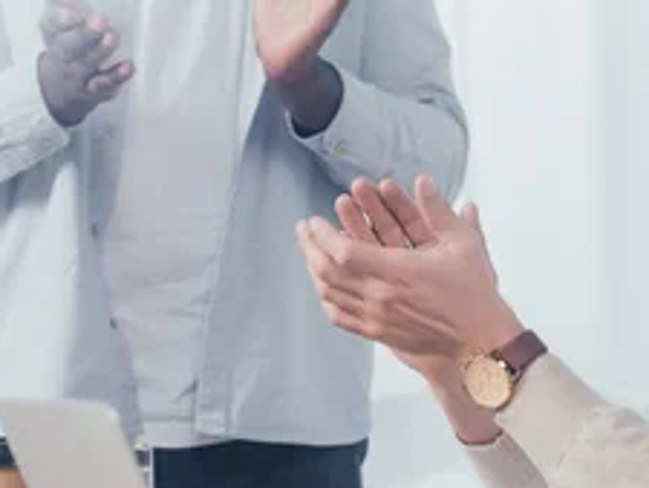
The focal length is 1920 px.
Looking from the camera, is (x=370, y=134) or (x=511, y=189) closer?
(x=370, y=134)

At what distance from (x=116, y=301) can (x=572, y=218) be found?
2249 millimetres

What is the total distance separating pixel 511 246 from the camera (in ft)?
14.9

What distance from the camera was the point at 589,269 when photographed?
4516 mm

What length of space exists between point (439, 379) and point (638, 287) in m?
2.83

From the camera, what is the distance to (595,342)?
4505 mm

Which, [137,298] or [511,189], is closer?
[137,298]

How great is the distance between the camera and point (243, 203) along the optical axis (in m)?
2.44

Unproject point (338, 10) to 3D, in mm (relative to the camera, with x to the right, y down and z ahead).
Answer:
(17, -273, 2269)

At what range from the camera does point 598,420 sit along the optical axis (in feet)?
4.99

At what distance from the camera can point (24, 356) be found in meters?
2.37

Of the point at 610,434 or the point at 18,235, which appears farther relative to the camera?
the point at 18,235

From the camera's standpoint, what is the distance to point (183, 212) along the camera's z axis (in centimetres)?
244

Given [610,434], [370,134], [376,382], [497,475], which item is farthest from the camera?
[376,382]

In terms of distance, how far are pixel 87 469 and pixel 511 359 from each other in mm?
613

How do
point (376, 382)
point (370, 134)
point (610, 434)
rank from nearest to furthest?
point (610, 434) → point (370, 134) → point (376, 382)

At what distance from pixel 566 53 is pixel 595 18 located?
0.35 feet

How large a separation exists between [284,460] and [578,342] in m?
2.23

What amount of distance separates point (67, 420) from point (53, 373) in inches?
52.2

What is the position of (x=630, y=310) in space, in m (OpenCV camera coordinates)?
(0.72, 0.16, 4.50)

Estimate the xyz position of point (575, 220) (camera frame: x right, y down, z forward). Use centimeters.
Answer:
(59, -5, 452)

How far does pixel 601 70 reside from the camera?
179 inches

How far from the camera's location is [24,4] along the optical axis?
2497mm
